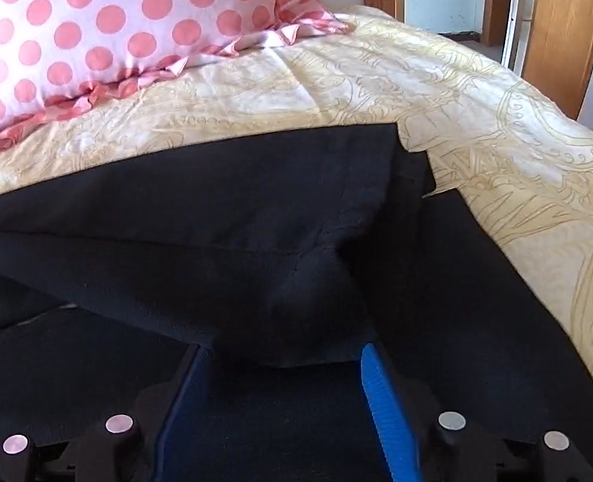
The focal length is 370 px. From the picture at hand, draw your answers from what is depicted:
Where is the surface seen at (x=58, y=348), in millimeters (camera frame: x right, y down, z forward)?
(-99, 44, 126)

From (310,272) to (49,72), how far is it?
0.33 m

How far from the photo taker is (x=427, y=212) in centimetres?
15.3

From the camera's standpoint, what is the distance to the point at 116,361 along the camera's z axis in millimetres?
122

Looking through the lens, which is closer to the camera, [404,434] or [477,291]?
[404,434]

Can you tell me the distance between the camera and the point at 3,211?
0.585 ft

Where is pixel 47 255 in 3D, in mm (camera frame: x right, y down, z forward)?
(-119, 6, 148)

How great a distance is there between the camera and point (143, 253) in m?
0.15

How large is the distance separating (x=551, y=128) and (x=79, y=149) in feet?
1.13

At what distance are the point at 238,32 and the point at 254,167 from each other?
21.9 cm

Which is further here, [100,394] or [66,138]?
[66,138]

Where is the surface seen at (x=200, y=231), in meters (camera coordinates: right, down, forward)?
(-0.041, -0.004, 0.155)

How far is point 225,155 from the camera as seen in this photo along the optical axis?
19.0 centimetres

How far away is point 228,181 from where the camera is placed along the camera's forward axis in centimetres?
17.6

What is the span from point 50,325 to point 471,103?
284mm

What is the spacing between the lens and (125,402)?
0.11 meters

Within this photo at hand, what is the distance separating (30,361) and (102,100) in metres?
0.27

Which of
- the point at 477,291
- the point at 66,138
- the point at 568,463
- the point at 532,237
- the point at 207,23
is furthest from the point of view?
the point at 207,23

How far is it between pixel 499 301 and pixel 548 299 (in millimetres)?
36

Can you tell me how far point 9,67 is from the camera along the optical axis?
0.25 m

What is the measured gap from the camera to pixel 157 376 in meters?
0.12

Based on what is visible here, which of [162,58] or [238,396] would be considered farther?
[162,58]

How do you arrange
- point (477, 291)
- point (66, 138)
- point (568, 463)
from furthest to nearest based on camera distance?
point (66, 138), point (477, 291), point (568, 463)
